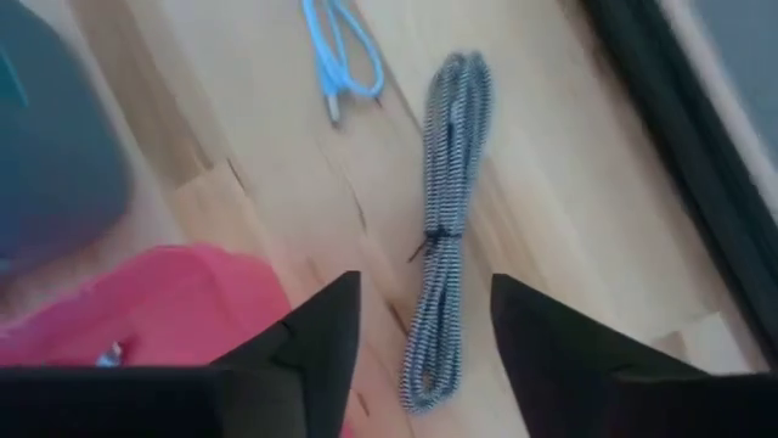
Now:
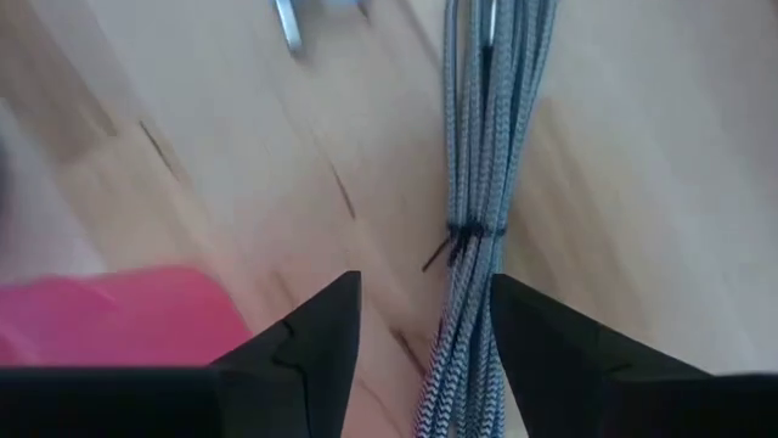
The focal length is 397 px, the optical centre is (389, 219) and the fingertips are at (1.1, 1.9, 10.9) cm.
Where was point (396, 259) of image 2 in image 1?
[391, 254]
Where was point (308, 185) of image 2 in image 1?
[336, 204]
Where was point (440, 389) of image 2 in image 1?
[416, 349]
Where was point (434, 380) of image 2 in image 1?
[412, 342]
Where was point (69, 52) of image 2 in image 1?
[185, 112]
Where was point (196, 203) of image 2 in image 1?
[260, 214]
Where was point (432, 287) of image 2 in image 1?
[414, 273]
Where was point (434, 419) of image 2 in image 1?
[412, 368]
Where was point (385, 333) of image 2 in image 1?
[382, 306]
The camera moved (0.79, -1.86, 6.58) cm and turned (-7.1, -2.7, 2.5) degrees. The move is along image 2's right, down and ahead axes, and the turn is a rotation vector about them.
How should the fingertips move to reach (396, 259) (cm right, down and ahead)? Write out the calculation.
Match in image 1: (391, 254)
Lens distortion: small
Without the rotation = (391, 254) rotated by (7.1, 2.7, -2.5) degrees = (410, 204)
Disparity in y = 204 - 259 = -55 px
Pixels from centre = 204 - 219 = -15 px
Depth = (focal length * move down - pixels from centre * move ahead) / disparity = (397 * (-1.86) - (-15) * 6.58) / (-55) = (-738.42 - (-98.7)) / (-55) = -639.72 / (-55) = 11.6 cm
Right of the camera = (x - centre x) * depth / focal length = (396 - 389) * 11.6 / 397 = 0.2 cm
Down from the camera = (y - centre y) * depth / focal length = (259 - 219) * 11.6 / 397 = 1.2 cm
From the fingertips = (right, down, depth) - fingertips = (0.2, 1.2, 11.6) - (1.1, 1.9, 10.9) = (-0.9, -0.7, 0.7) cm
Would closing now pinch that exact spot? maybe
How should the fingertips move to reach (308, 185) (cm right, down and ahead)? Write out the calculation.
Match in image 1: (336, 204)
Lens distortion: small
Without the rotation = (336, 204) rotated by (7.1, 2.7, -2.5) degrees = (353, 156)
Disparity in x = 353 - 308 = 45 px
Pixels from centre = 353 - 389 = -36 px
Depth = (focal length * move right - pixels from centre * move ahead) / disparity = (397 * 0.79 - (-36) * 6.58) / 45 = (313.63 - (-236.88)) / 45 = 550.51 / 45 = 12.2 cm
Right of the camera = (x - centre x) * depth / focal length = (308 - 389) * 12.2 / 397 = -2.5 cm
Down from the camera = (y - centre y) * depth / focal length = (185 - 219) * 12.2 / 397 = -1.0 cm
From the fingertips = (right, down, depth) - fingertips = (-2.5, -1.0, 12.2) - (1.1, 1.9, 10.9) = (-3.6, -2.9, 1.3) cm
Would closing now pinch that exact spot? no
